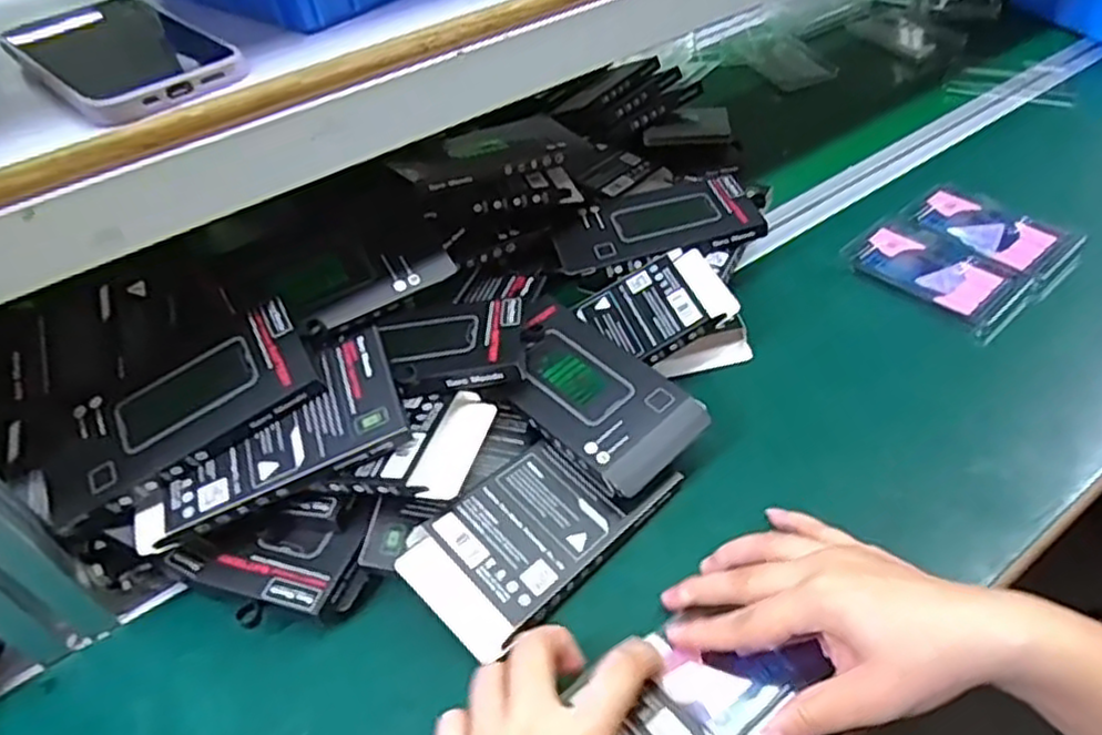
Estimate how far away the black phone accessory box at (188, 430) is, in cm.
44.1
